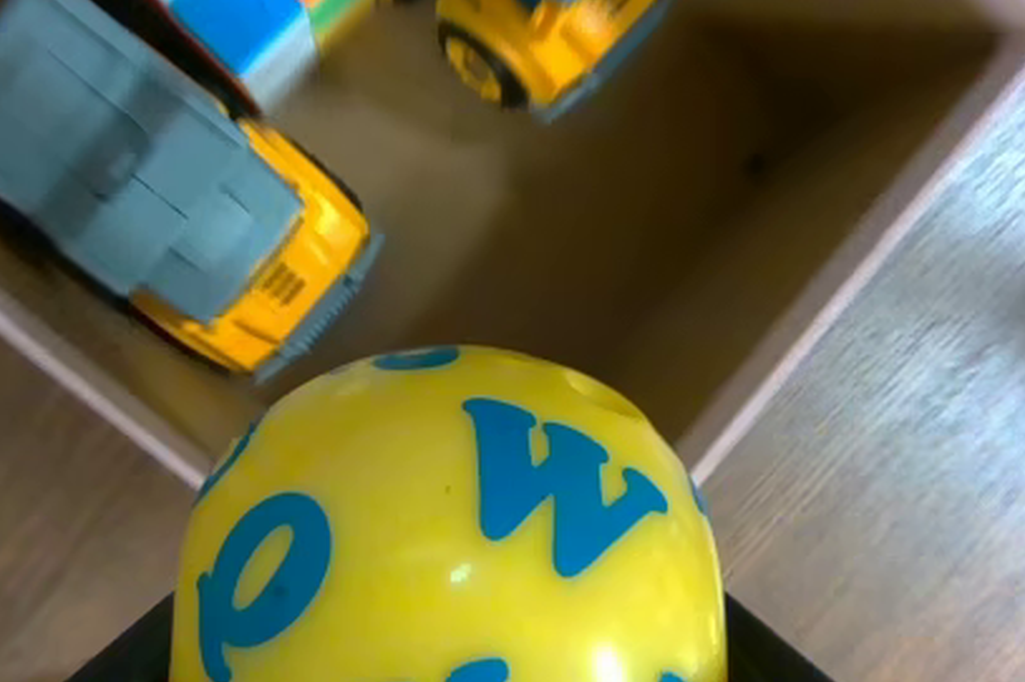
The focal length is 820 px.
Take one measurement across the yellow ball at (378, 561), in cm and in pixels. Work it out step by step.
Physical span ≈ 5.3 cm
Edge pixels: (180, 561), (719, 561)
Apparent span = 719 - 180 = 539 px
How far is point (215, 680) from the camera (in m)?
0.069
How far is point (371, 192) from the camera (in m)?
0.254
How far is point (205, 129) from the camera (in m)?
0.177
